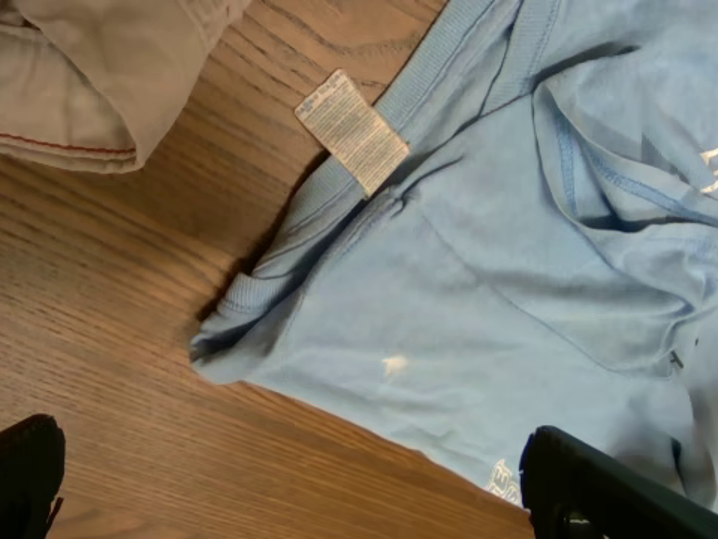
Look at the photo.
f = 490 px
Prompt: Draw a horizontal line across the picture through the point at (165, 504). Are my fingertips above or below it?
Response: Above.

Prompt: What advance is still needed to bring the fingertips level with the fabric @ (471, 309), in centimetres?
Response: About 14.7 centimetres.

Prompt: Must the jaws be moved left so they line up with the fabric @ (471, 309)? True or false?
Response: false

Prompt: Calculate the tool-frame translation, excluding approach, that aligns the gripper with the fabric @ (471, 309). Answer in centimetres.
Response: Right by 9.2 centimetres and down by 5.7 centimetres.

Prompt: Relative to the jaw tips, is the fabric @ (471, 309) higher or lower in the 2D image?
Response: Higher.

